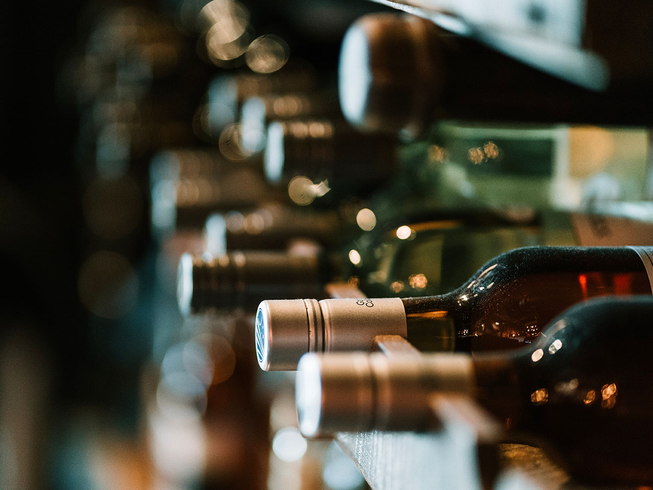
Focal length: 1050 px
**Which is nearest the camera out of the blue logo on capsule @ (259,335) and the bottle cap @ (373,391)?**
The bottle cap

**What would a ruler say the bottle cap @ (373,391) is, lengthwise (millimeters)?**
56 mm

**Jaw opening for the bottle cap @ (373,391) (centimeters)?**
2.5 cm

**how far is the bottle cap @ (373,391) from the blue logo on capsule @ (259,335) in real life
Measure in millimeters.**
86 mm

